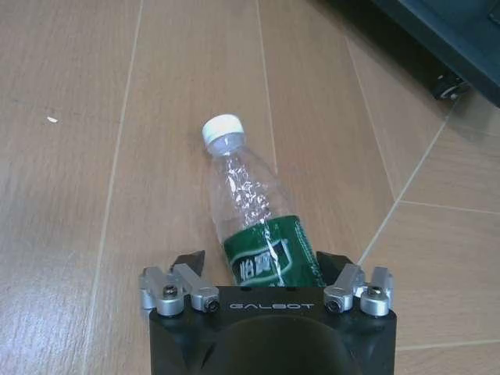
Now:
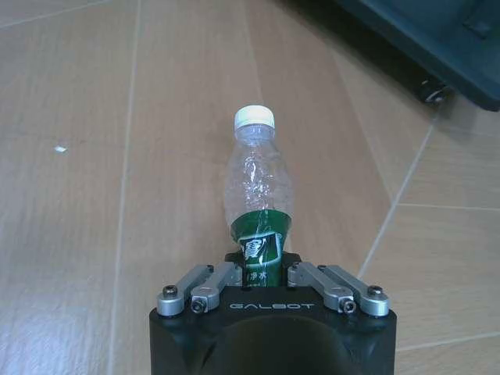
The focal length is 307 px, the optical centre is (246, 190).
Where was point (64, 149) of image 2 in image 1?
[56, 120]
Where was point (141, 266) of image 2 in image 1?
[127, 245]
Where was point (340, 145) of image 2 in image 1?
[345, 136]
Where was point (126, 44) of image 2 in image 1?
[130, 17]
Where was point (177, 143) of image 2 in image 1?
[175, 122]
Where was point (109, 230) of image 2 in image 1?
[97, 207]
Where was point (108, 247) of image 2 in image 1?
[94, 223]
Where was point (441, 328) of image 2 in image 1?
[435, 332]
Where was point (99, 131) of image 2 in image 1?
[94, 104]
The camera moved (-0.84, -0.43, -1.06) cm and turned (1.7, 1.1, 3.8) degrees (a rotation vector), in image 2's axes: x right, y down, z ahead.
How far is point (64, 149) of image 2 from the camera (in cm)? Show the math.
Same point in image 1: (56, 120)
Lens distortion: small
Corrected for the turn = (56, 120) rotated by (-1.7, -1.1, -3.8) degrees = (45, 142)
Parallax in x = 45 - 64 = -19 px
Pixels from centre = 45 - 246 = -201 px
Depth = (focal length * move right - pixels from centre * move ahead) / parallax = (307 * (-0.84) - (-201) * (-1.06)) / (-19) = (-257.88 - 213.06) / (-19) = -470.94 / (-19) = 24.8 cm
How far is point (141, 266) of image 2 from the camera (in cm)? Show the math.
Same point in image 1: (127, 245)
Lens distortion: small
Corrected for the turn = (127, 245) rotated by (-1.7, -1.1, -3.8) degrees = (124, 263)
Parallax in x = 124 - 141 = -17 px
Pixels from centre = 124 - 246 = -122 px
Depth = (focal length * move right - pixels from centre * move ahead) / parallax = (307 * (-0.84) - (-122) * (-1.06)) / (-17) = (-257.88 - 129.32) / (-17) = -387.2 / (-17) = 22.8 cm
